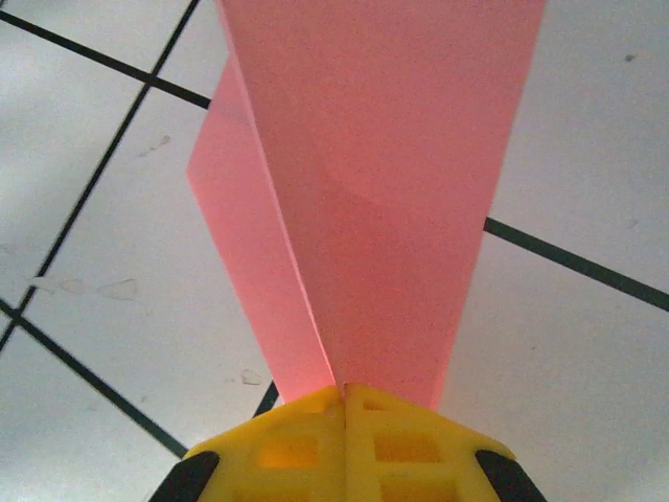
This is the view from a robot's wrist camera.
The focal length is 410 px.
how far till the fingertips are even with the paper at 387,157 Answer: 52 millimetres
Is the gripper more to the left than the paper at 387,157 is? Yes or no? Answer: Yes
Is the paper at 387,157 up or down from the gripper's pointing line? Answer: Up
